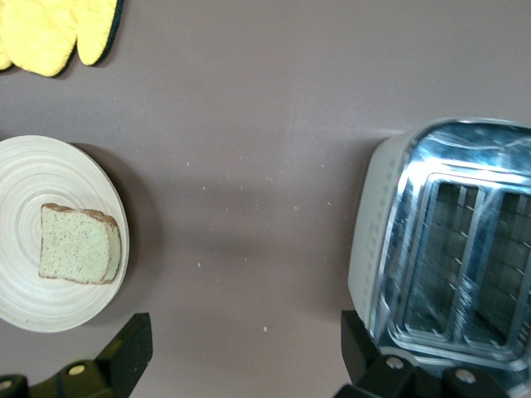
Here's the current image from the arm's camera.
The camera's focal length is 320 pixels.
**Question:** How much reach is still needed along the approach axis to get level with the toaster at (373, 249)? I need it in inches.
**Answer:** 5.9 inches.

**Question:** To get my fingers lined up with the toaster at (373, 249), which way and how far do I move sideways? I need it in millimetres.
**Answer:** Right 116 millimetres.

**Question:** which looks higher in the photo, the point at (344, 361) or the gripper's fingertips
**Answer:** The gripper's fingertips.

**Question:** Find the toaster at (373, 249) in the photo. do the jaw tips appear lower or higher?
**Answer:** Lower.

